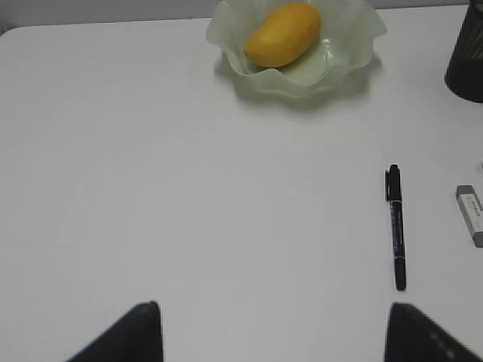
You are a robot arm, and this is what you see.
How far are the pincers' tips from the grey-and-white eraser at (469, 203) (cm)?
~37.7 centimetres

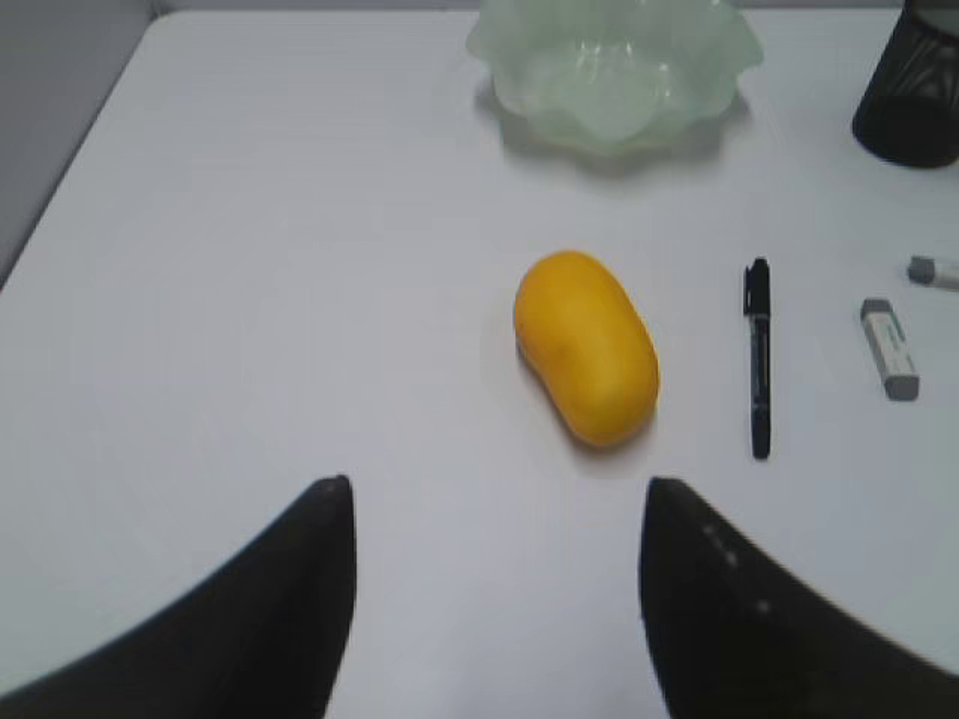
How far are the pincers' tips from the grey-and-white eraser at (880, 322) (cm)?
~38.7 centimetres

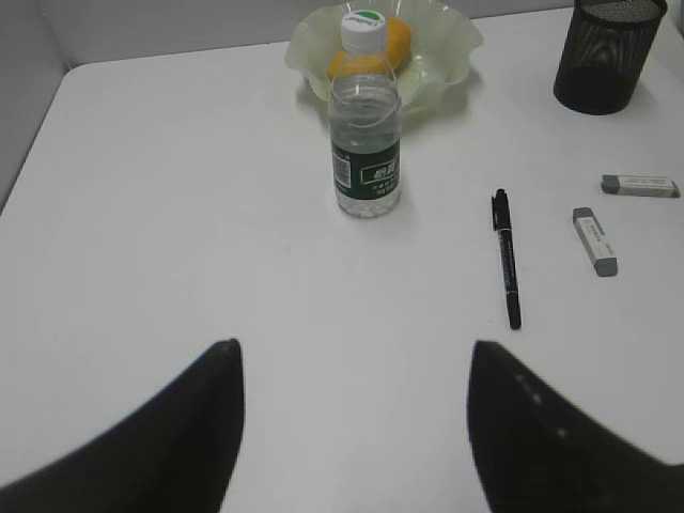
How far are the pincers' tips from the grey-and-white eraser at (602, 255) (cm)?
~36.3 centimetres

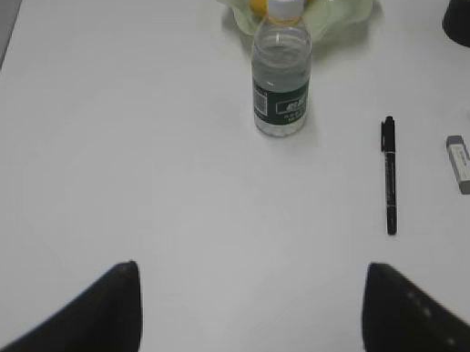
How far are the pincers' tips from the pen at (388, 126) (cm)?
~41.3 centimetres

